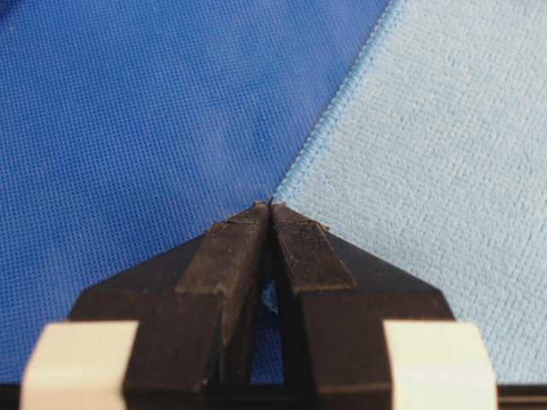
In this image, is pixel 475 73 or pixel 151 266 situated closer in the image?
pixel 151 266

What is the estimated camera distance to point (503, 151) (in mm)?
157

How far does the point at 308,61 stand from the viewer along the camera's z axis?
167mm

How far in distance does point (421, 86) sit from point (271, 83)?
0.045m

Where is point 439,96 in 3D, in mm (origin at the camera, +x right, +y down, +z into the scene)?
(52, -31, 162)

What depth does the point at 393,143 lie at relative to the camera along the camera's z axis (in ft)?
0.524

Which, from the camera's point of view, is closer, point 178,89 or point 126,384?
point 126,384

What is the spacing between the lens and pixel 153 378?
0.066 m

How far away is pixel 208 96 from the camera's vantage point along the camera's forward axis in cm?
16.7

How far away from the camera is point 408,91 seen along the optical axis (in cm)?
16.3

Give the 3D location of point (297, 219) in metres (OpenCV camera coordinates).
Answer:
(0.009, 0.005, 0.143)

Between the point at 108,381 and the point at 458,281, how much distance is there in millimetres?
111

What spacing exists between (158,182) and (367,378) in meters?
0.108

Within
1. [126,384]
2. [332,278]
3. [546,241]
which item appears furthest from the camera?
[546,241]

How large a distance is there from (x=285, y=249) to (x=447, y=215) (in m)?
0.064

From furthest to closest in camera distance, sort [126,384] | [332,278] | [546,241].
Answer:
[546,241] > [332,278] > [126,384]

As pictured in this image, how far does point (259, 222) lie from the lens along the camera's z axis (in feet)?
0.435

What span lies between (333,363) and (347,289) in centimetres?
1.7

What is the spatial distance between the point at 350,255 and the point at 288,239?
0.016m

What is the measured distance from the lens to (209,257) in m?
0.101

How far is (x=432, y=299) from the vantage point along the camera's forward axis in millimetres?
81

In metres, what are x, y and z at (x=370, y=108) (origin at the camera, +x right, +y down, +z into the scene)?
(0.032, -0.028, 0.163)

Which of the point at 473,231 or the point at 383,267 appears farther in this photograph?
the point at 473,231
